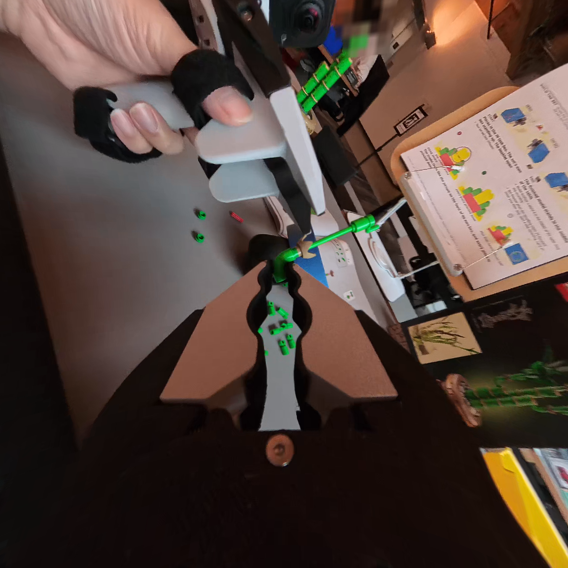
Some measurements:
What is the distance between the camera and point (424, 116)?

269.7 cm

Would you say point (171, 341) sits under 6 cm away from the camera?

No

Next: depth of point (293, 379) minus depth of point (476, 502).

18.0 cm

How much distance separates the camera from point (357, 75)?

214.5 cm

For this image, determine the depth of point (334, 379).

6.8 cm

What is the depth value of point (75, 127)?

13.9 cm

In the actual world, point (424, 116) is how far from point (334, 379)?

362.3 cm

